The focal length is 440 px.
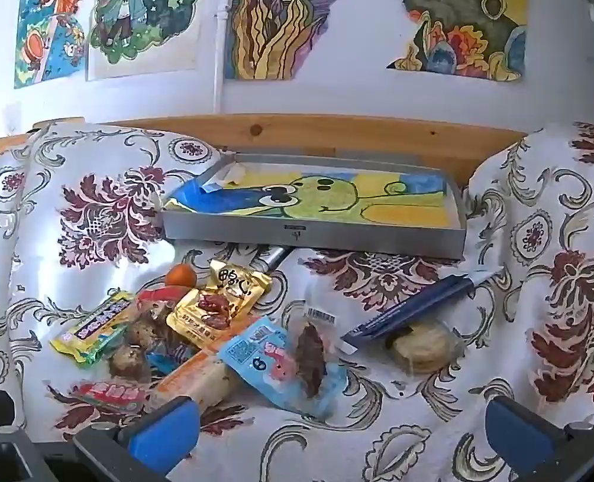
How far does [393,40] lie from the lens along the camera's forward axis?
0.697 meters

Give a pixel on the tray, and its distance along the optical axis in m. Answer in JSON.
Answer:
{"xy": [313, 240], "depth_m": 0.479}

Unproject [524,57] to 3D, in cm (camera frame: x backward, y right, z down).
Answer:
(-65.3, 38.4, -33.5)

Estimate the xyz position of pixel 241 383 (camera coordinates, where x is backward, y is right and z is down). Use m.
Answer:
(-0.329, -0.044, 0.109)

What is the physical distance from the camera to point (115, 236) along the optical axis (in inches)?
19.72

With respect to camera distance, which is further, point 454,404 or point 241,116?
point 241,116

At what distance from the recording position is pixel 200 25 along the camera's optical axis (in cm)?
75.0

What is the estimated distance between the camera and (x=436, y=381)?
32.8cm

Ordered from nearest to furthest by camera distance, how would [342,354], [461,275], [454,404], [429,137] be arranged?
[454,404], [342,354], [461,275], [429,137]

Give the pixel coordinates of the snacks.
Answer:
[219, 341]

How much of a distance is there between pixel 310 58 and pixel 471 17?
0.291 m

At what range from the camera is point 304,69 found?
741mm

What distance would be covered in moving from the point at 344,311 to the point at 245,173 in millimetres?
369

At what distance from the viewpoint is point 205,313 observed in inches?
15.49

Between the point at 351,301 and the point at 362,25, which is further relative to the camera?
the point at 362,25

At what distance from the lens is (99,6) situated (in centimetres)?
77.2

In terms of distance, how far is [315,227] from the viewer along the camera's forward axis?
1.543 feet

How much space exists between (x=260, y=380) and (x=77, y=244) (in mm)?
306

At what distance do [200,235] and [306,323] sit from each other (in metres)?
0.186
